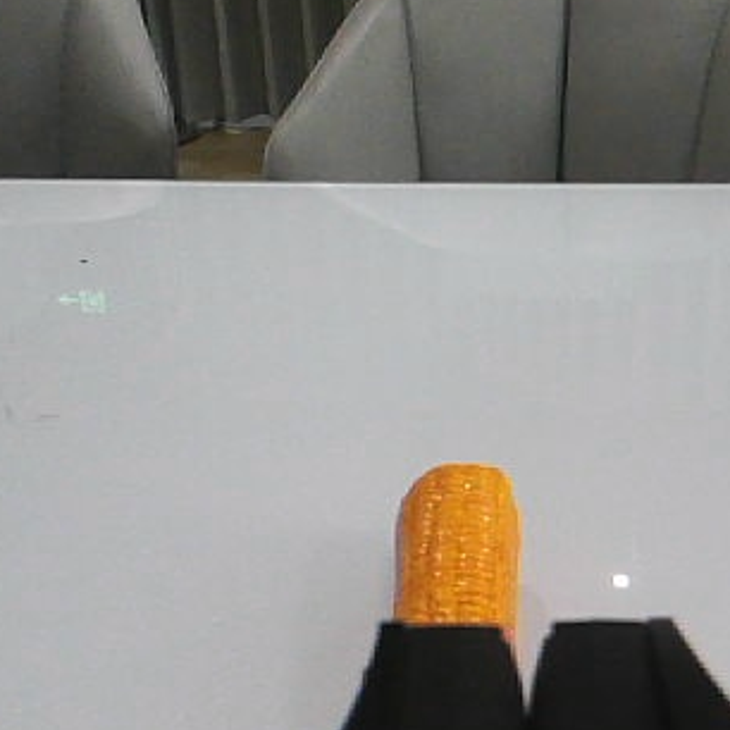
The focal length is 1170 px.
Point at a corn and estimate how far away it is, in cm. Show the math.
Position in the image: (456, 547)
Edge pixels: (396, 548), (520, 553)
Size in pixels = √((520 − 396)² + (553 − 548)²) = 124 px
Physical size ≈ 4.1 cm
Distance = focal length × physical size / size in pixels = 1170 × 4.1 / 124 = 38.7 cm
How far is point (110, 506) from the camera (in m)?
0.483
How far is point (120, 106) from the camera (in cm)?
108.1
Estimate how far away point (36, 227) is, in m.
0.802
